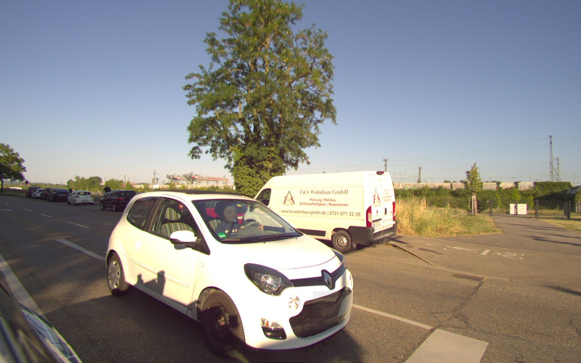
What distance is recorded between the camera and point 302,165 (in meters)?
22.3

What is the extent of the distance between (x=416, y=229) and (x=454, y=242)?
160cm

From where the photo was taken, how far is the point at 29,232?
33.4ft

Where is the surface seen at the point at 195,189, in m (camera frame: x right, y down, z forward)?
(-1.14, 0.11, 3.77)

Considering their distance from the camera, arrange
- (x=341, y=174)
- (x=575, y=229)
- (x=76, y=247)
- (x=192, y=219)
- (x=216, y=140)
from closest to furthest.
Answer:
1. (x=192, y=219)
2. (x=76, y=247)
3. (x=341, y=174)
4. (x=575, y=229)
5. (x=216, y=140)

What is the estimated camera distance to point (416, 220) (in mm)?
12776

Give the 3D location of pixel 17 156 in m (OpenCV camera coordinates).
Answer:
(-61.22, -5.29, 68.84)

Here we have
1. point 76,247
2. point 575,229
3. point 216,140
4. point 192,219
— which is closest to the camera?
point 192,219

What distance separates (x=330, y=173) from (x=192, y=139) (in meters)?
15.3

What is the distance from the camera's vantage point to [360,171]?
29.9 feet

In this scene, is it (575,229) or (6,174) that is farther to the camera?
(6,174)

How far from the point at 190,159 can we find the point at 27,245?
14.9 m

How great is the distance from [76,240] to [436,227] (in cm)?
1355

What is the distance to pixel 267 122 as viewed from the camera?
20.7 meters

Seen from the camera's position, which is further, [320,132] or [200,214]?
[320,132]

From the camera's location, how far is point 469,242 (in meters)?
11.0

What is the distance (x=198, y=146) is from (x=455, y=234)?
1710 cm

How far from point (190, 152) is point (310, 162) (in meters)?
8.68

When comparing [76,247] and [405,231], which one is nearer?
[76,247]

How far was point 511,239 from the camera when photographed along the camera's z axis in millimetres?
12315

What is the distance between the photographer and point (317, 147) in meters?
22.1

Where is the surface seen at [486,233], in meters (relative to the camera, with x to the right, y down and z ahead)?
(9.37, 2.43, 14.14)

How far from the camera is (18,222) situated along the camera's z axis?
521 inches
